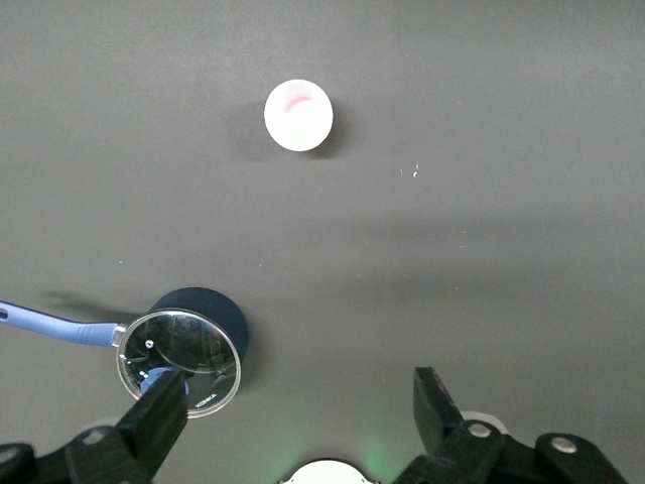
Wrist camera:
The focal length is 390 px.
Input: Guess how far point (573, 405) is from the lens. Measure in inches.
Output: approx. 25.0 inches
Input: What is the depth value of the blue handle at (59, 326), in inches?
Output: approx. 20.2 inches
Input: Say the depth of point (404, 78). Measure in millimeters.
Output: approx. 492 millimeters
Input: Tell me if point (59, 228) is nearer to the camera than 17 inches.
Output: no
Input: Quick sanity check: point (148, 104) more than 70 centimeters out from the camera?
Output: no
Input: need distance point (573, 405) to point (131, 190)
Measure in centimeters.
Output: approx. 76.5 centimeters
